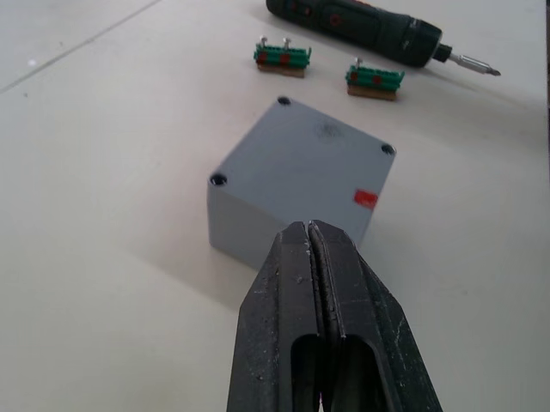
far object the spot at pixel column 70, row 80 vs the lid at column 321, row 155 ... the spot at pixel column 70, row 80
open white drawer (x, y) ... not in view
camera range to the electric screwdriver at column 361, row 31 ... 31.2 cm
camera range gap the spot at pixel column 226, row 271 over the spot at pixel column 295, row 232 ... 10.3 cm
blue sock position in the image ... no blue sock in this image
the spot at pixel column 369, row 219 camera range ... 15.1 cm
